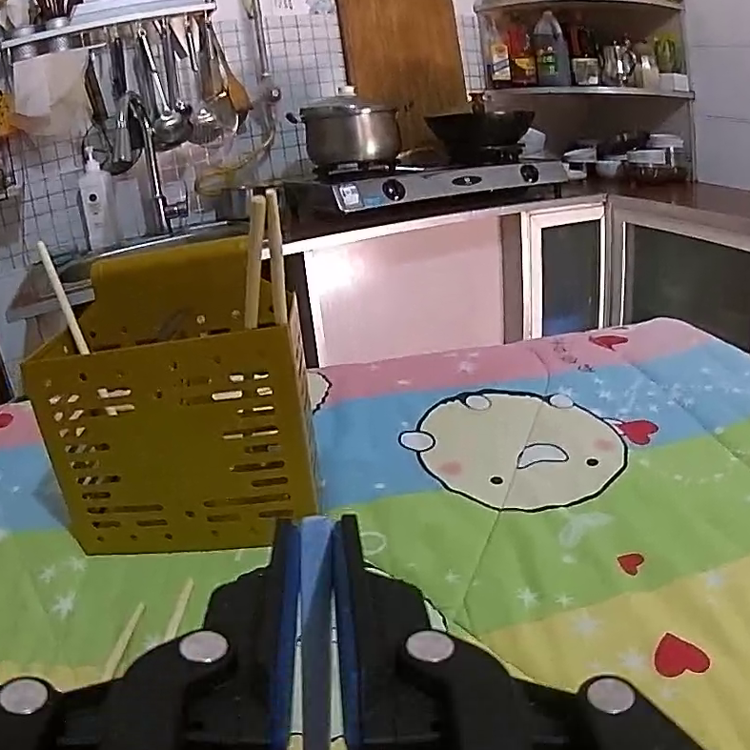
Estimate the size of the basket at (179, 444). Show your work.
Real size ≈ 18.2 cm
Edges: (146, 253), (188, 550)
Apparent size = √((188 - 146)² + (550 - 253)²) = 300 px
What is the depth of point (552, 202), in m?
1.384
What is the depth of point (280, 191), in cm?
155.0
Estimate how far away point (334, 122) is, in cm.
132.2
